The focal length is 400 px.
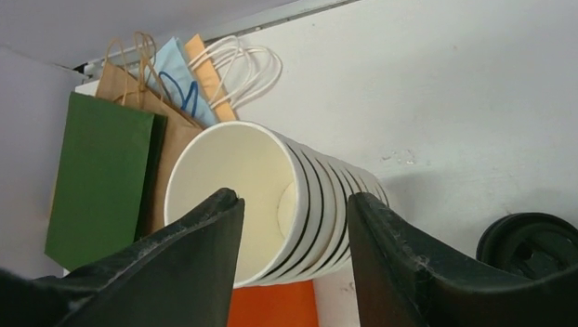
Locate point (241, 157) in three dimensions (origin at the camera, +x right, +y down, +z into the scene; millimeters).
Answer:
(-28, -4, 241)

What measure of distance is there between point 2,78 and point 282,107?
0.498 metres

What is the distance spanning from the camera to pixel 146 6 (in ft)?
1.825

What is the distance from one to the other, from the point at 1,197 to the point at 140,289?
74.8 centimetres

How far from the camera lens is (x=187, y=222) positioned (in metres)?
0.106

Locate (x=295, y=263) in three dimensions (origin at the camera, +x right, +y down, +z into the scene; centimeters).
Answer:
(0.3, 5.3, 21.5)

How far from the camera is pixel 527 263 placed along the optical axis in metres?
0.321

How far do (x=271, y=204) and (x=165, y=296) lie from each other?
0.636 feet

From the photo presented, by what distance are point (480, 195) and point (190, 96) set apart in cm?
40.0

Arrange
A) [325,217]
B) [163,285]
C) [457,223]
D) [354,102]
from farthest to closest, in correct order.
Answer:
[354,102], [457,223], [325,217], [163,285]

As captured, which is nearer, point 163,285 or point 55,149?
point 163,285

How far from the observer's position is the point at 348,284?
461 millimetres

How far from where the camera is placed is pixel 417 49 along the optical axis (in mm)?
455

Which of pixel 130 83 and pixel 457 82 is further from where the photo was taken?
pixel 130 83

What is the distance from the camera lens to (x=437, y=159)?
0.430 m

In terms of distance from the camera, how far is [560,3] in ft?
1.277

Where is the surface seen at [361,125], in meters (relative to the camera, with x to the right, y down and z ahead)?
(0.087, -0.045, 0.476)

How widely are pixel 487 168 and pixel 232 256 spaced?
349 mm

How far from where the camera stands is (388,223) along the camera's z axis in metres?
0.104

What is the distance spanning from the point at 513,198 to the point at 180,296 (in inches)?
15.50

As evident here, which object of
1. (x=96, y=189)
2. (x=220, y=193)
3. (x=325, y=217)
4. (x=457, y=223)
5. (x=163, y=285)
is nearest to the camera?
(x=163, y=285)

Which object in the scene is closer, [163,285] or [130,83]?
[163,285]

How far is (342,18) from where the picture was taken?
1.661ft
